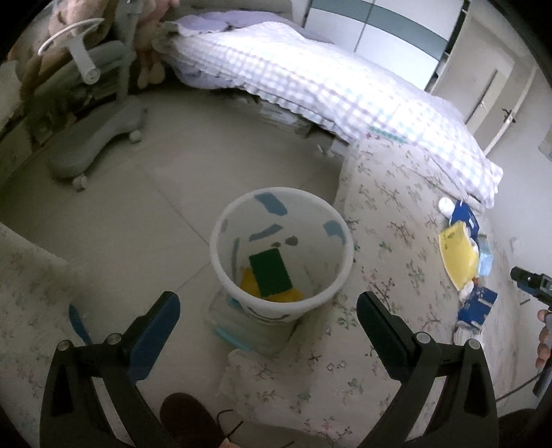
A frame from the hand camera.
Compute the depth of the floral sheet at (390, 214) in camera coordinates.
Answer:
about 32.4 cm
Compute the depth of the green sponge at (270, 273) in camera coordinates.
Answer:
about 37.8 cm
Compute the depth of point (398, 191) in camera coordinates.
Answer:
about 36.2 cm
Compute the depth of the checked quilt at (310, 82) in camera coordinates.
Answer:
about 52.7 cm
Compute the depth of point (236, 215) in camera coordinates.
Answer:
about 31.2 cm
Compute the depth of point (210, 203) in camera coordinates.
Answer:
about 65.0 cm
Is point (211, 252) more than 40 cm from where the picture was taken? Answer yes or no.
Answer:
no
